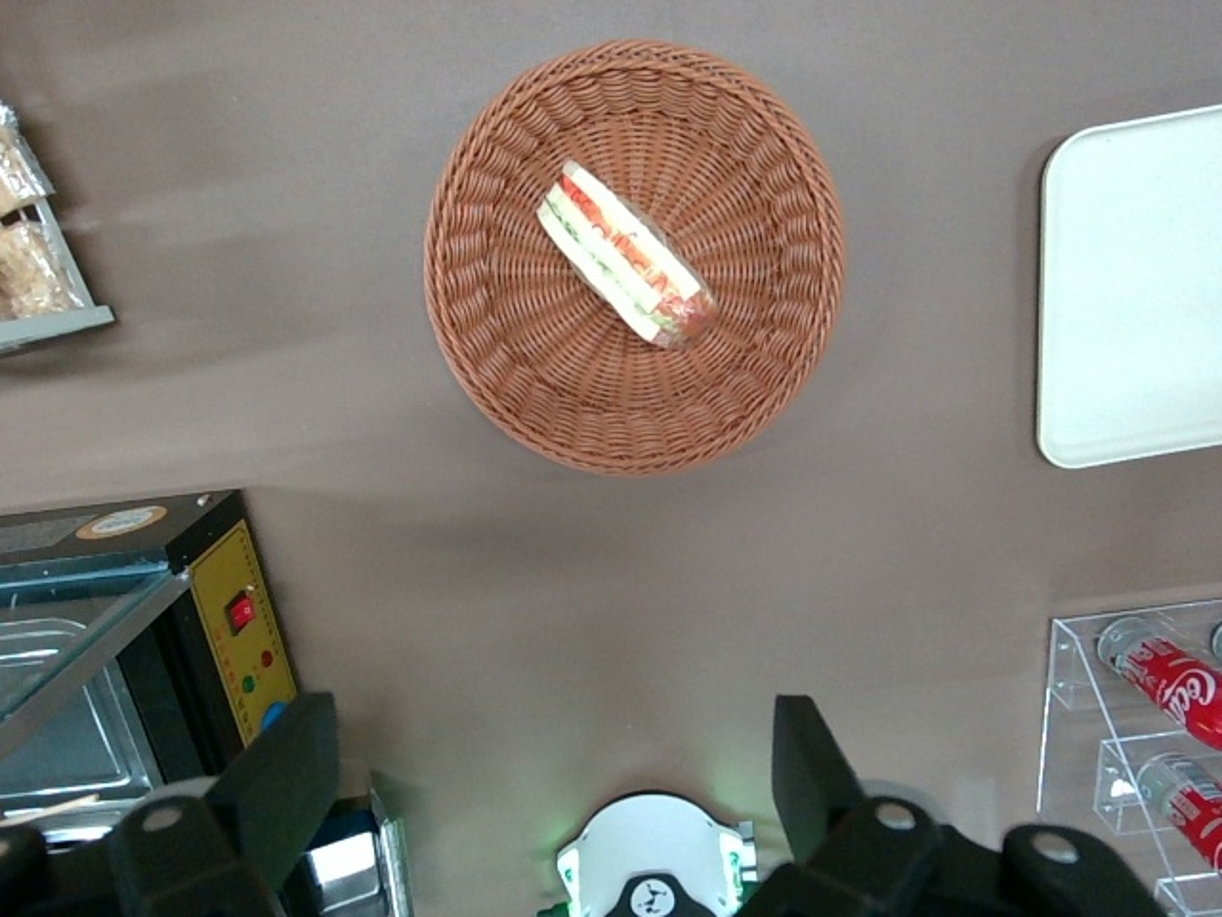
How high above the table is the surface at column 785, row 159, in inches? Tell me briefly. The surface at column 785, row 159 is 1.9 inches above the table.
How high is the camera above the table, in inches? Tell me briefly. The lens's height over the table is 23.2 inches.
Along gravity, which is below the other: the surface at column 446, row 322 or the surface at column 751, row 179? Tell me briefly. The one that's lower is the surface at column 751, row 179.
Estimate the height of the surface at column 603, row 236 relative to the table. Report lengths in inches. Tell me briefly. Measured up from the table, the surface at column 603, row 236 is at 3.4 inches.
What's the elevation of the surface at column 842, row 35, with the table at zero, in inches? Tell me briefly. Measured up from the table, the surface at column 842, row 35 is at 0.0 inches.
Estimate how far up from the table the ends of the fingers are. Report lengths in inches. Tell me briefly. The tool tip's height over the table is 17.8 inches.
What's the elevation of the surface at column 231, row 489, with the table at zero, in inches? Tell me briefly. Relative to the table, the height of the surface at column 231, row 489 is 0.0 inches.
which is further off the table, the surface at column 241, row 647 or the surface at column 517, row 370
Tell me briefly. The one that's higher is the surface at column 241, row 647.
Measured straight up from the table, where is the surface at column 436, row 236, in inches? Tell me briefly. The surface at column 436, row 236 is 2.2 inches above the table.
